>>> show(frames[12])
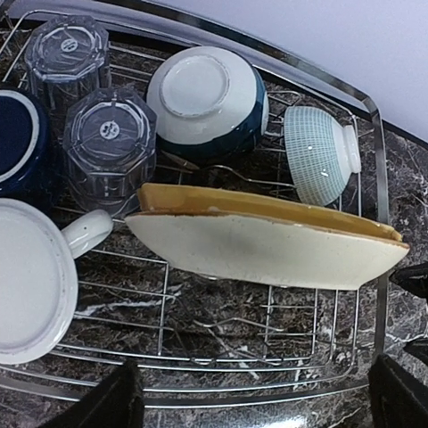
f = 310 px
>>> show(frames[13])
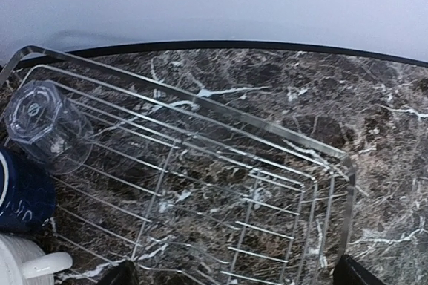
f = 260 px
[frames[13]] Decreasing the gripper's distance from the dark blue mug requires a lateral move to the left.
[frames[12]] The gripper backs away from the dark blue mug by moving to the right.
